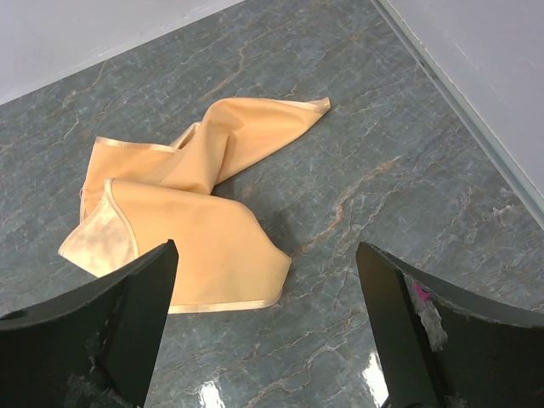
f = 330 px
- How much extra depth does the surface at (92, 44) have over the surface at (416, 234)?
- approx. 186 mm
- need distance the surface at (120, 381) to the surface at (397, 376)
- approx. 84 mm
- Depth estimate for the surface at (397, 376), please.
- approx. 105 mm
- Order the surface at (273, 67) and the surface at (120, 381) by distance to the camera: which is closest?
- the surface at (120, 381)
